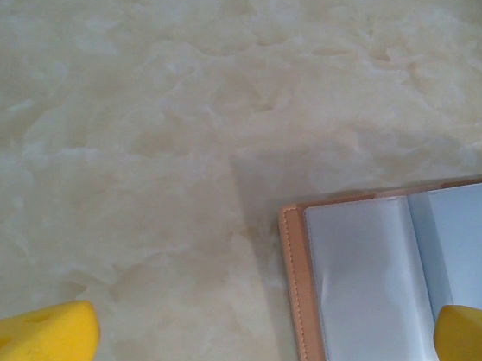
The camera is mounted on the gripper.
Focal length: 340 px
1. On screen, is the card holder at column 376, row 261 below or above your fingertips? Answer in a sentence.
The card holder at column 376, row 261 appears above the fingertips in the photo.
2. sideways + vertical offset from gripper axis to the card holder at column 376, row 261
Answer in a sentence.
To line the gripper up with the card holder at column 376, row 261 in its own frame, it should move 6.1 cm to the right and 4.3 cm down.
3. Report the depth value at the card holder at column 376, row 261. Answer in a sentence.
The camera is 18.9 cm from the card holder at column 376, row 261.
